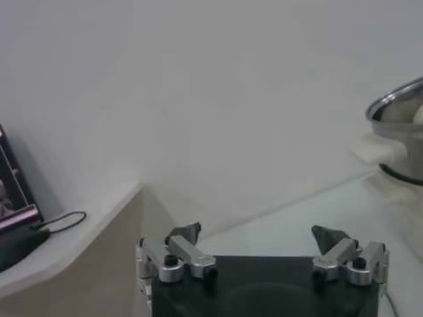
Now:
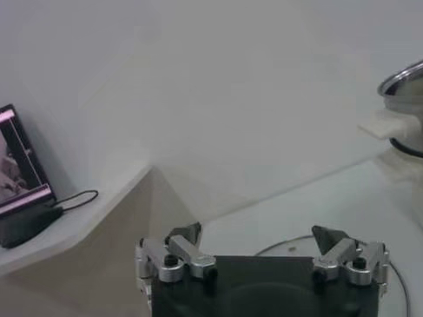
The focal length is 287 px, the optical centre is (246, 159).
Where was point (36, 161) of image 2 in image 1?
[23, 180]
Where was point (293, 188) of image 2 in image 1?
[284, 206]
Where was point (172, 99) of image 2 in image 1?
[163, 118]
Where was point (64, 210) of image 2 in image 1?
[51, 233]
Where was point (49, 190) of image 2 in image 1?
[35, 211]
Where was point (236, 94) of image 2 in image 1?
[227, 113]
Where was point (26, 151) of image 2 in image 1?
[13, 171]
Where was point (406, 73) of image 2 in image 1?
[393, 96]
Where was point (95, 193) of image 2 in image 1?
[83, 214]
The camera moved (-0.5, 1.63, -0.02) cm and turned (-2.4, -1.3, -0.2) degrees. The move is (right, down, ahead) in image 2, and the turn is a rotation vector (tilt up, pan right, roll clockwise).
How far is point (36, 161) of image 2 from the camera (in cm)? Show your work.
Match in image 1: (23, 180)
Lens distortion: small
Corrected for the turn = (23, 180) rotated by (2.4, 1.3, 0.2) degrees = (34, 167)
Shift in y = 167 - 161 = 6 px, too small to triangulate
Depth by eye ≈ 68.0 cm
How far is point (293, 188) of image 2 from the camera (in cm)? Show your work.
Match in image 1: (284, 206)
Lens distortion: small
Corrected for the turn = (284, 206) rotated by (2.4, 1.3, 0.2) degrees = (290, 194)
Shift in y = 194 - 188 = 6 px, too small to triangulate
Depth by eye ≈ 72.4 cm
